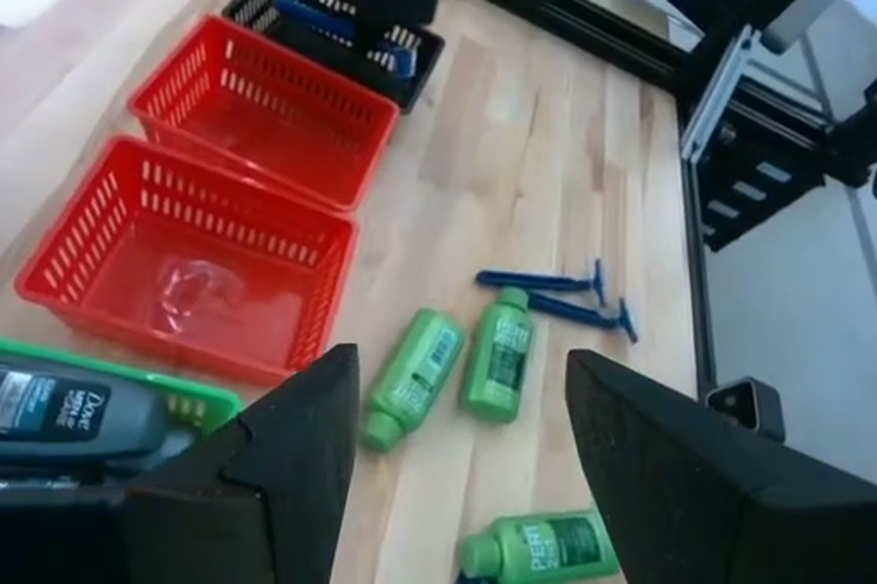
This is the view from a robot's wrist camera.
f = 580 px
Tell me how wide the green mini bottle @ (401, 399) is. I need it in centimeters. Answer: 3.5 cm
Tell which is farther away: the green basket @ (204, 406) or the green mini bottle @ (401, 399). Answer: the green mini bottle
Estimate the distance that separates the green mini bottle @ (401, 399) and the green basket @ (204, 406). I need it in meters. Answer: 0.115 m
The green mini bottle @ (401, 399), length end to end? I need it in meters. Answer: 0.098 m
